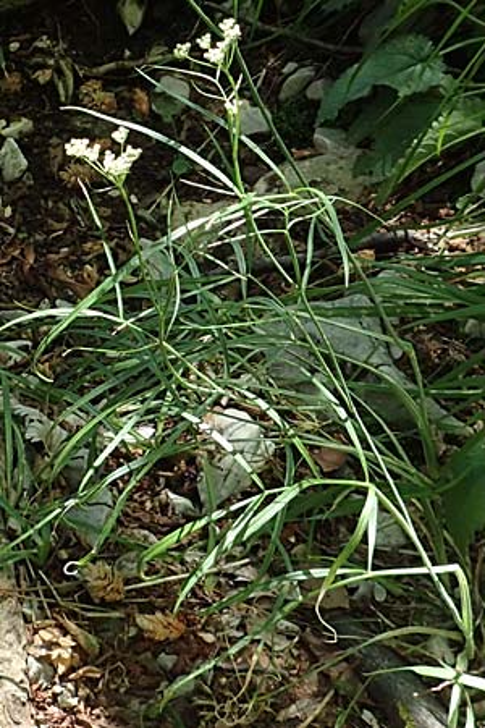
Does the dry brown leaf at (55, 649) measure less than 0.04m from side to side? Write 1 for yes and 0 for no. 1
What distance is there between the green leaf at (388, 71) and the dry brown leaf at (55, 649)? about 0.67m
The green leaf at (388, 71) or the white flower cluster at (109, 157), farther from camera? the green leaf
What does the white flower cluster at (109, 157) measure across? about 0.05m
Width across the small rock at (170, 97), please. about 0.03m
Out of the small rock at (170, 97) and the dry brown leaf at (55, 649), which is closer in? the dry brown leaf
